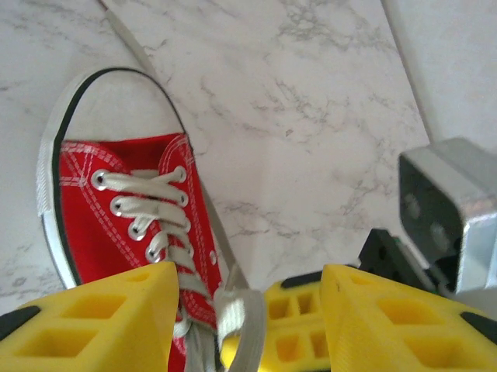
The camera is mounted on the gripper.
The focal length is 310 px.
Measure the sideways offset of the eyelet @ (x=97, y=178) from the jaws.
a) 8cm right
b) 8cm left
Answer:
b
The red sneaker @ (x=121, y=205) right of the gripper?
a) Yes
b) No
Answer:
b
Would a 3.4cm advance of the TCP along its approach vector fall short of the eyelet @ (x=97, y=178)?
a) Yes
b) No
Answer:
a
